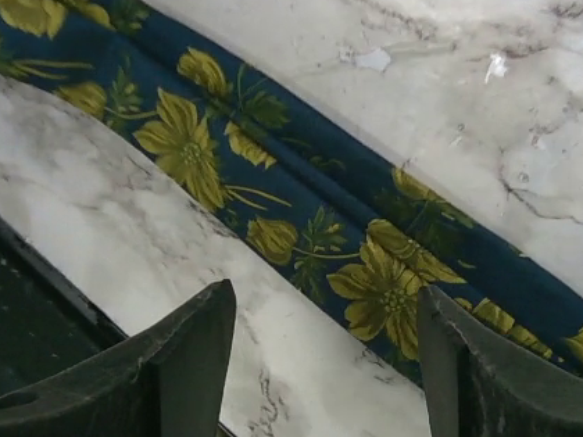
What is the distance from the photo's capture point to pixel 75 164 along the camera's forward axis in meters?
0.240

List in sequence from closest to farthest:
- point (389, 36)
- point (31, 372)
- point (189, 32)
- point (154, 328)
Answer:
point (154, 328)
point (389, 36)
point (189, 32)
point (31, 372)

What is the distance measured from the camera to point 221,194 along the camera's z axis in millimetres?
203

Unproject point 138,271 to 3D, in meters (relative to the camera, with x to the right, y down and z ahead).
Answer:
(-0.064, 0.022, 0.235)

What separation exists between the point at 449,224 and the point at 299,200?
52mm

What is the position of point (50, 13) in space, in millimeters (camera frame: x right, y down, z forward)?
(-80, -69, 190)

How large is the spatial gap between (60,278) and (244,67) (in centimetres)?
13.0

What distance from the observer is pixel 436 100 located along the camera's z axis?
0.182m

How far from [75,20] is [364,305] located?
0.453 feet

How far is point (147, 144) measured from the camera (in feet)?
0.686

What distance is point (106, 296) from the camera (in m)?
0.243

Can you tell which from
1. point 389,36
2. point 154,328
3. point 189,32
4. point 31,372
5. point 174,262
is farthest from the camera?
point 31,372

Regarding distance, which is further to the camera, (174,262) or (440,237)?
(174,262)

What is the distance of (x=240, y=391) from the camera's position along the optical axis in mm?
224

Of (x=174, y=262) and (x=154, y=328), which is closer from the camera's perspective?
(x=154, y=328)

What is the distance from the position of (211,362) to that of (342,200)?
0.081m

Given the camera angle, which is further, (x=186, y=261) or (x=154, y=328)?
(x=186, y=261)

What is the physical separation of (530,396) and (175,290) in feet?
0.586

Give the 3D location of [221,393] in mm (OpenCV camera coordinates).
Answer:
(-17, 44, 138)

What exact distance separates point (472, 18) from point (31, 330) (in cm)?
23.2

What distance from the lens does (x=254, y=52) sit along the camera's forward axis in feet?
0.670

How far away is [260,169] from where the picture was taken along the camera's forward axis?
193mm

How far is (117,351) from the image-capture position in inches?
3.97
